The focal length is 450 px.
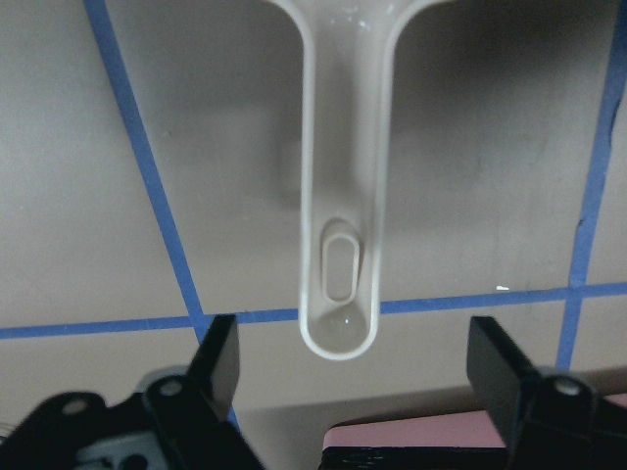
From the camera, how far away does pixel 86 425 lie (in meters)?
0.092

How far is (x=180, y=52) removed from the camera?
21.9 centimetres

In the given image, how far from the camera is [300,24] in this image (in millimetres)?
205

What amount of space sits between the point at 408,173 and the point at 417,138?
0.063ft

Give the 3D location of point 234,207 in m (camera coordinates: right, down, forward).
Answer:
(-0.047, -0.015, 0.255)

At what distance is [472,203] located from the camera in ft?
0.815

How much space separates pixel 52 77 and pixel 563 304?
31.2 centimetres

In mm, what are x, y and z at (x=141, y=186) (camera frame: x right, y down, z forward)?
(-97, -26, 250)

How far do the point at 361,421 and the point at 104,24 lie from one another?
289mm

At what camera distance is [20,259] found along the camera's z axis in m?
0.273

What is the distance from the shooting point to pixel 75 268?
0.275 meters

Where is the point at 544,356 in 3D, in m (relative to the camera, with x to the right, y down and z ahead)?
(0.148, 0.080, 0.296)

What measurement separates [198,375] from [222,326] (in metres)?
0.027

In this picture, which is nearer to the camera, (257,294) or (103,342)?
(257,294)

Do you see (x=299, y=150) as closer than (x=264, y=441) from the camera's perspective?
Yes

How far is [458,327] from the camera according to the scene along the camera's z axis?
28.6cm

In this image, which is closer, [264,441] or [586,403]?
[586,403]

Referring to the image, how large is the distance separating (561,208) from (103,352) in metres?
0.299

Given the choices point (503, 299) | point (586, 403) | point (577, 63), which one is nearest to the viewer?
point (586, 403)

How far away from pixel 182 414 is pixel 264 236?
173 mm

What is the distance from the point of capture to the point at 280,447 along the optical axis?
0.337m

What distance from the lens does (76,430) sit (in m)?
0.091

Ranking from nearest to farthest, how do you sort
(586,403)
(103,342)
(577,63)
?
(586,403) < (577,63) < (103,342)
